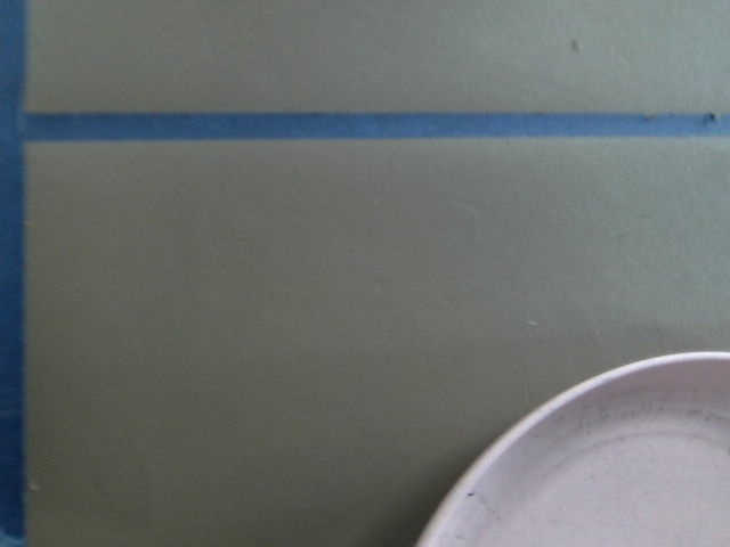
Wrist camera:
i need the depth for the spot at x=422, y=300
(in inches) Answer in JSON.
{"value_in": 7.5}

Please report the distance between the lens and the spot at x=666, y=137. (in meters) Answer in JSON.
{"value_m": 0.214}

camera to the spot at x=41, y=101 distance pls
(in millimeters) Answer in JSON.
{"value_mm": 175}

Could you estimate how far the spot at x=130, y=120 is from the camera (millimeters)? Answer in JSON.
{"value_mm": 179}

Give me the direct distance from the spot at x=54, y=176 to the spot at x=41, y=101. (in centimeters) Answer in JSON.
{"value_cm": 2.6}

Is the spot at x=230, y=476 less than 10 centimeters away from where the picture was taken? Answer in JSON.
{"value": false}

